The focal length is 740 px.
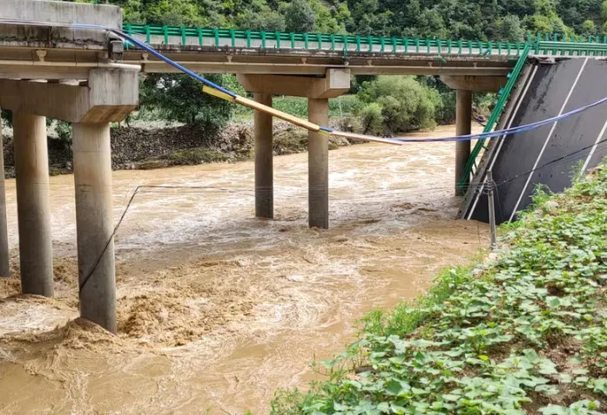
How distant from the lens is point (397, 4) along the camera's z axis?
223ft

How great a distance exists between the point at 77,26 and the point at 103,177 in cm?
272

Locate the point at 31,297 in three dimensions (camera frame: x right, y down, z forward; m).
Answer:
(-5.98, 1.98, 16.59)

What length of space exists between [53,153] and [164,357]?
89.3 feet

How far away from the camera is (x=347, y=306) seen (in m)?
15.6

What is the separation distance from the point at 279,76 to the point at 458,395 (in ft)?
69.7

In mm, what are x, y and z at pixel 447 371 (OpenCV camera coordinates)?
(1103, 1259, 5671)

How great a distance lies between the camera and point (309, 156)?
24080mm

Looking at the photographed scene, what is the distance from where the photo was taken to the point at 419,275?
1795 centimetres

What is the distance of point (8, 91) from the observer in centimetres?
1625

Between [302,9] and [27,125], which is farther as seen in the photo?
[302,9]

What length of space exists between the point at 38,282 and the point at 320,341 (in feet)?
23.3

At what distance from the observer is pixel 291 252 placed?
2083 centimetres

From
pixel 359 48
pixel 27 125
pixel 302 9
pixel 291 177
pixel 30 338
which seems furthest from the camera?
pixel 302 9

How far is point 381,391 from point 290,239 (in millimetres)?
16953

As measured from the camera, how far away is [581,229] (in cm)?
951

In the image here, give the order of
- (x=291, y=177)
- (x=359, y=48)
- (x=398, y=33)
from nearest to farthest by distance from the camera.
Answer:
(x=359, y=48) → (x=291, y=177) → (x=398, y=33)

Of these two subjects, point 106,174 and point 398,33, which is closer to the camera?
point 106,174

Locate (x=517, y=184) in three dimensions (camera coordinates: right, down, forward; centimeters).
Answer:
(694, -75, 2368)

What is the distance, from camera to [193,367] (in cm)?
1218

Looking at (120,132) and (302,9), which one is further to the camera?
(302,9)

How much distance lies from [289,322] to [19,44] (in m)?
7.03

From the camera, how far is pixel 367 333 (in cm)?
860
